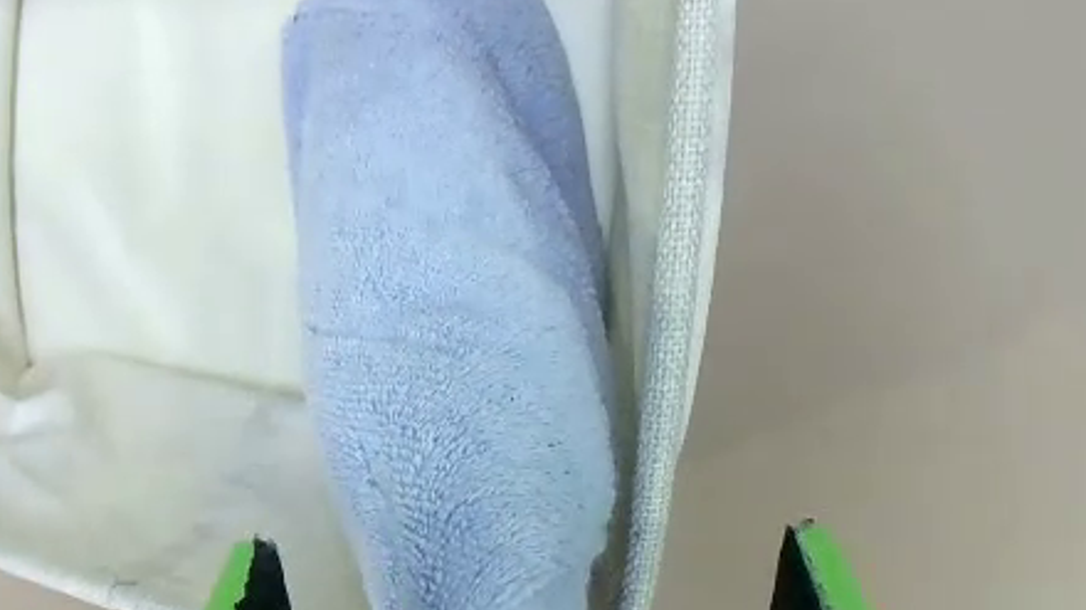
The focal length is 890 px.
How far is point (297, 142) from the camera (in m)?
0.220
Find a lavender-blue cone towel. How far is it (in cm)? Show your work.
Location: (450, 384)
Edges: (310, 390), (608, 361)
Size in pixels = √((608 - 310)² + (390 - 361)²) = 299 px
Physical size ≈ 5.9 cm
Depth = focal length · physical size / size in pixels = 890 · 5.9 / 299 = 17.6 cm
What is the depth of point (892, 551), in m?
0.303
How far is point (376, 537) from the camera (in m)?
0.150
